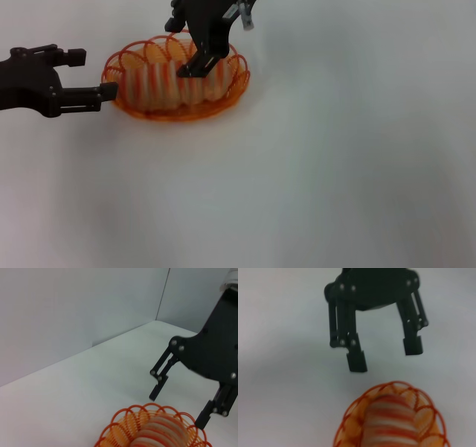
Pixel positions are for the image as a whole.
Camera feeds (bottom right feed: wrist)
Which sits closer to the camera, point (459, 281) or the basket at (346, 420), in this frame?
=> The basket at (346, 420).
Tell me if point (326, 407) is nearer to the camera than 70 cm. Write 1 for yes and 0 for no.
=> 1
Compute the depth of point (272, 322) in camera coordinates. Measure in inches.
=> 13.1 in.
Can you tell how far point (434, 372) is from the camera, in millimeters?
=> 350 mm.
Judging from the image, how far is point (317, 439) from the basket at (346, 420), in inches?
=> 2.0 in.
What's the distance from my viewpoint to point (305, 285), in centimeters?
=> 37.7 cm.
